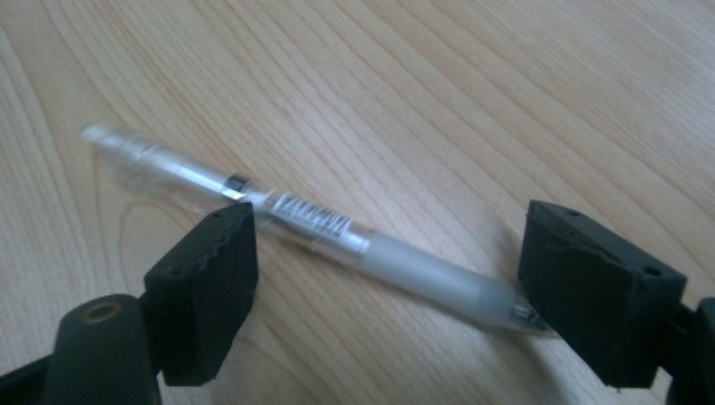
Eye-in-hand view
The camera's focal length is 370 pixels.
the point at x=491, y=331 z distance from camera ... 98 mm
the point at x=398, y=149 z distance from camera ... 120 mm
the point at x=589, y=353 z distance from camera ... 68 mm
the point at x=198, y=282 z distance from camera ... 60 mm
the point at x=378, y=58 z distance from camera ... 135 mm
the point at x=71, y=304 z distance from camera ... 104 mm
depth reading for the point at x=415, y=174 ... 116 mm
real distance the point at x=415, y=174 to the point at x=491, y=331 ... 50 mm
